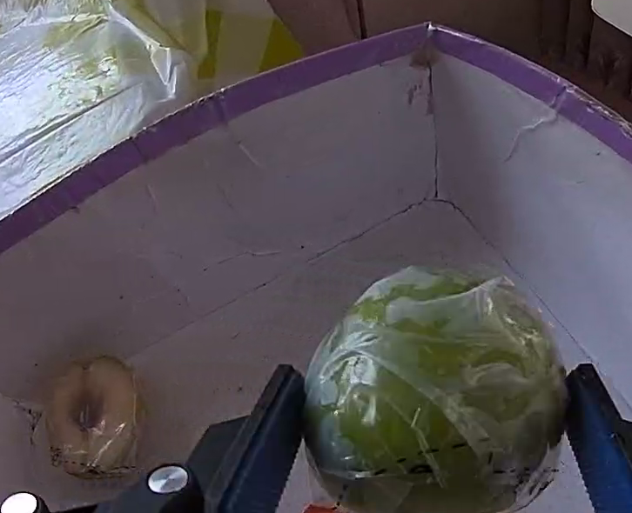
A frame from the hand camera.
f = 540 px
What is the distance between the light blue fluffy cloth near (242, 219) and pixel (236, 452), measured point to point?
Not in the image
